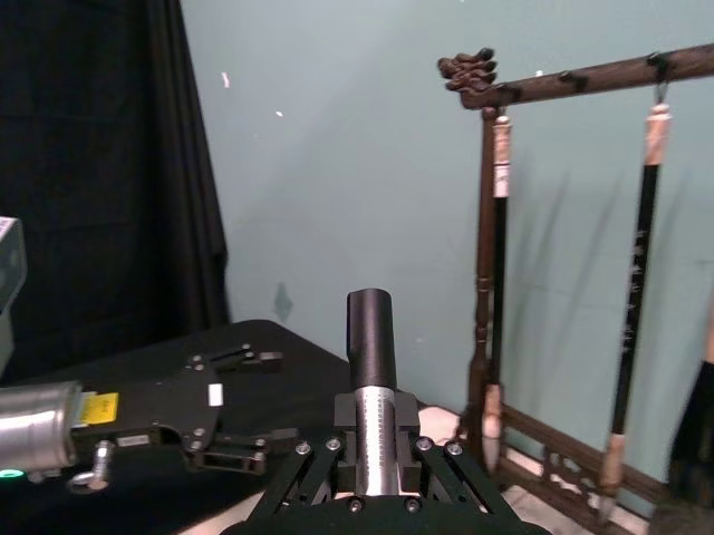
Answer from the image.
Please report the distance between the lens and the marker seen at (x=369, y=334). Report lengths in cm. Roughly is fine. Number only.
17
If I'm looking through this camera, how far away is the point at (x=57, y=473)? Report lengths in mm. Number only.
303
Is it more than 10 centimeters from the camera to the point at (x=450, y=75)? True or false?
true
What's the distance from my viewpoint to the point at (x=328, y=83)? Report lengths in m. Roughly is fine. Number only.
0.57
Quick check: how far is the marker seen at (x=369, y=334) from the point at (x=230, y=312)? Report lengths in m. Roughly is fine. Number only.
0.84
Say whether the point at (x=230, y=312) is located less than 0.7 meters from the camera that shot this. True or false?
false
